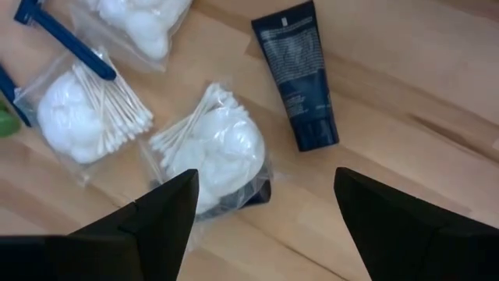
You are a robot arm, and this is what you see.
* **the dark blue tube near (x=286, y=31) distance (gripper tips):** 123 mm
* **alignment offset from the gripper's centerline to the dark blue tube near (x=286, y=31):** right by 17 mm / up by 64 mm
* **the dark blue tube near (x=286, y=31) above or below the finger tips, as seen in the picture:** above
